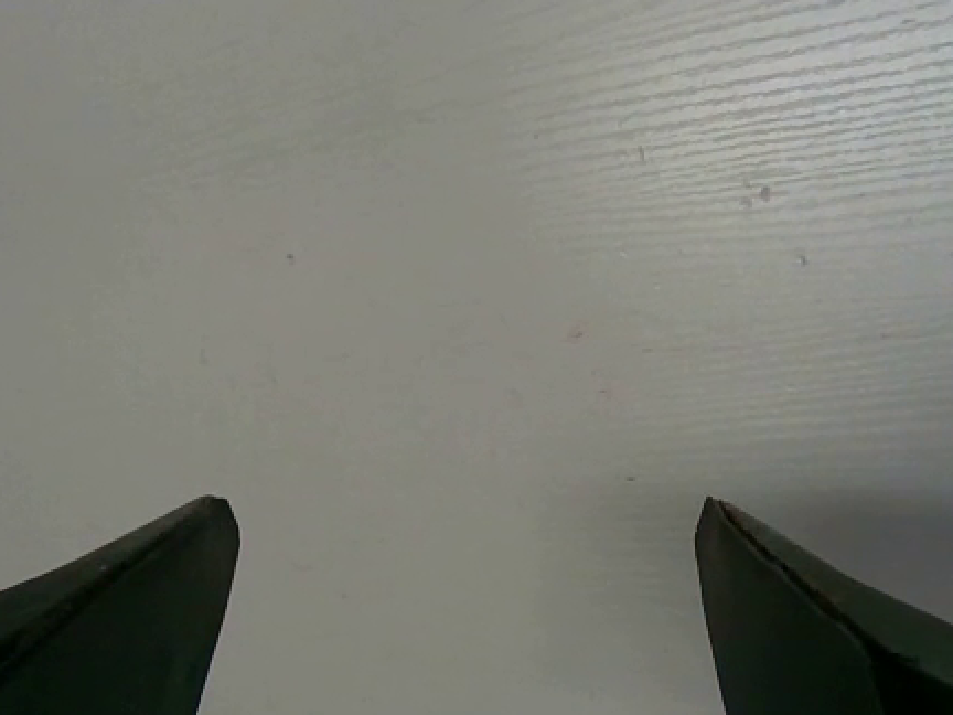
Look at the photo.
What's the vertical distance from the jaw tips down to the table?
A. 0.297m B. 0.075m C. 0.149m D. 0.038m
C.
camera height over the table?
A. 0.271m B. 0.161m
A.
